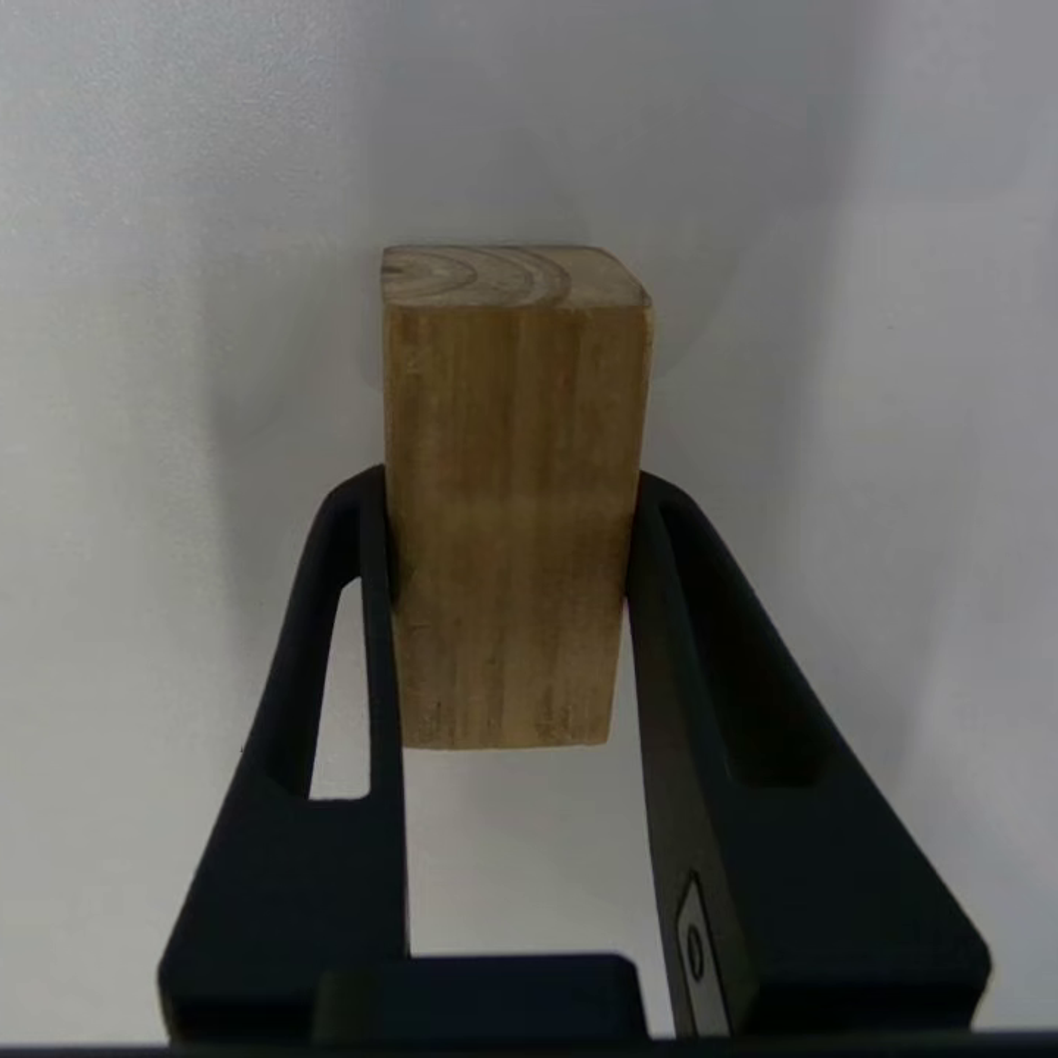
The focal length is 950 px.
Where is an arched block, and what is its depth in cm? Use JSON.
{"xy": [513, 487], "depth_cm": 10.4}
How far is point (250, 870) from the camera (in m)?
0.07
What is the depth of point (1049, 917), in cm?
18.8
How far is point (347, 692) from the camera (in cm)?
15.0
